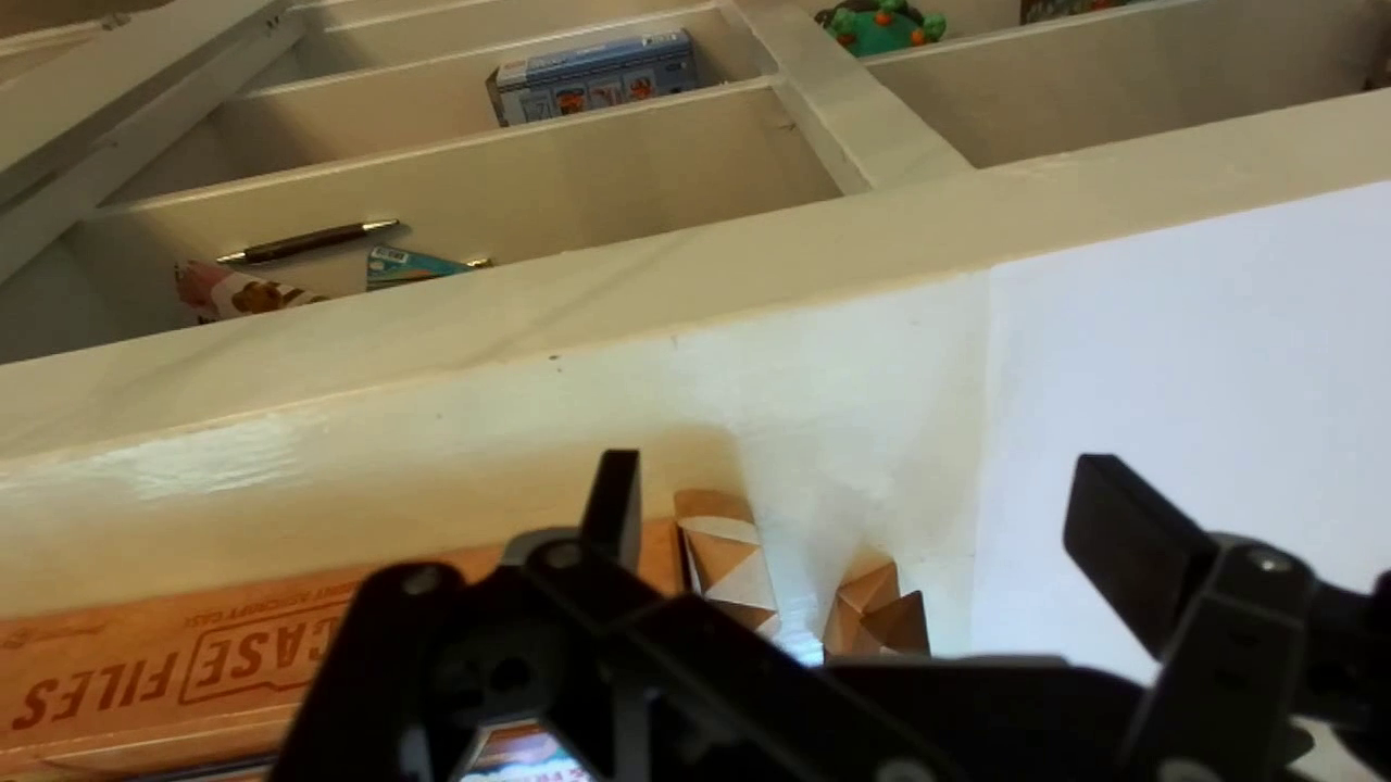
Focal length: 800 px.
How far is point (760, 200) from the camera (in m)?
0.618
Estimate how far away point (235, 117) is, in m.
0.795
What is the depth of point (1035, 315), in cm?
23.9
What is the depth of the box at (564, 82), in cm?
76.1
